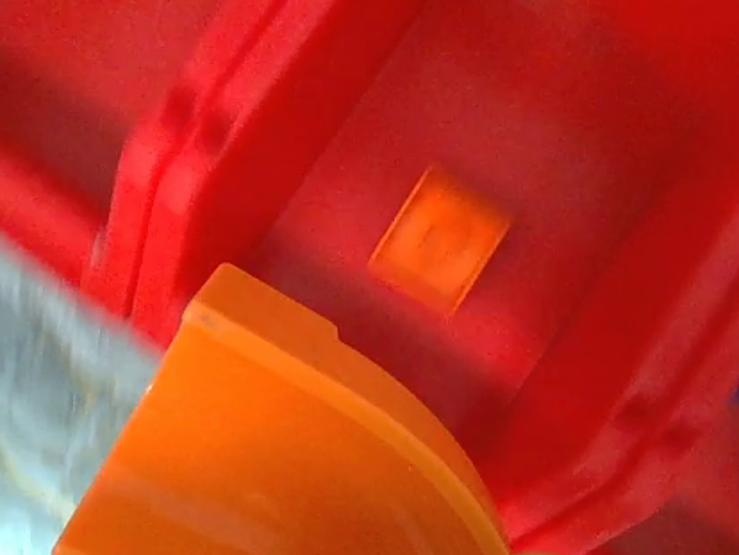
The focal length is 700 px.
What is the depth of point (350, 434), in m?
0.067
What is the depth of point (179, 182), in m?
0.154
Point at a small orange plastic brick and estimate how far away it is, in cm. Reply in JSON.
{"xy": [443, 238], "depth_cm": 22.5}
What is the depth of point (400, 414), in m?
0.069
